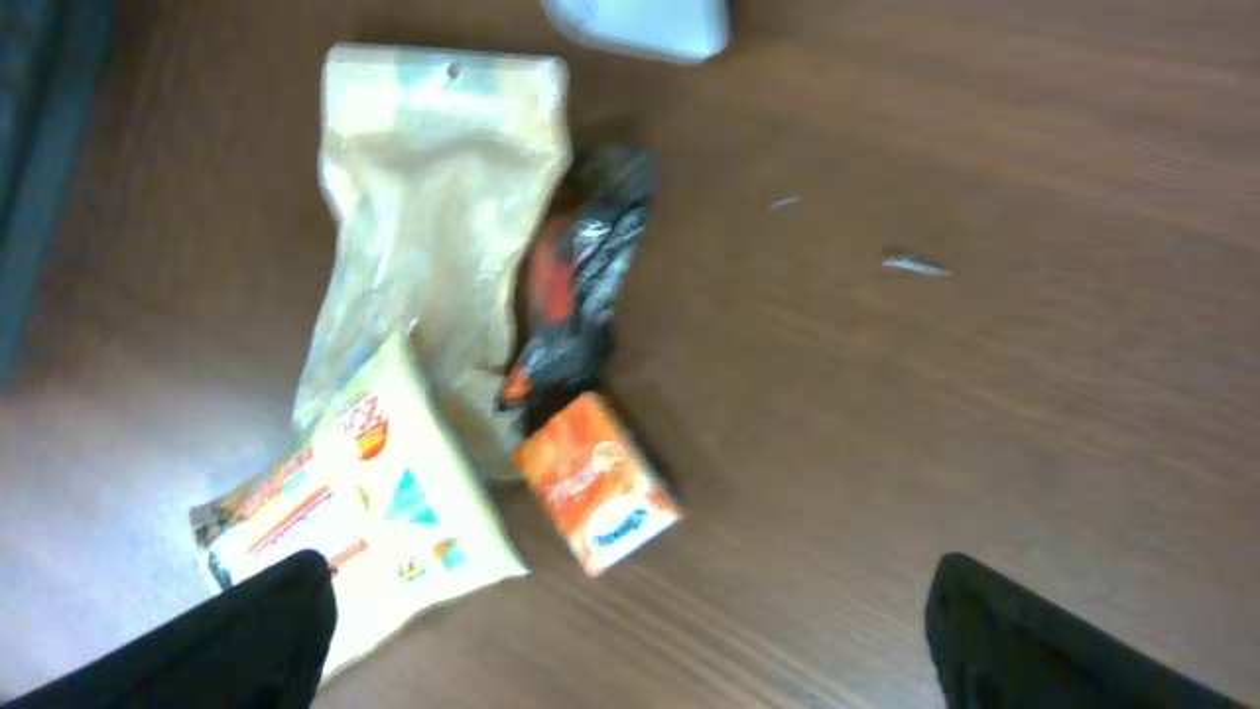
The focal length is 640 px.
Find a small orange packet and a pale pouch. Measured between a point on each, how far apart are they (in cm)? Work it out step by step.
Small orange packet: pixel (593, 479), depth ≈ 31.0 cm
Pale pouch: pixel (375, 499), depth ≈ 31.9 cm
Offset in the image plane ≈ 11.1 cm
Depth offset = 31.9 - 31.0 = 0.9 cm
Distance = √(offset in the image plane² + depth offset²) = √(11.1² + 0.9²) = 11.1 cm
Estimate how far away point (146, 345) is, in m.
0.454
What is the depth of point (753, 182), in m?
0.325
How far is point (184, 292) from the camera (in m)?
0.445
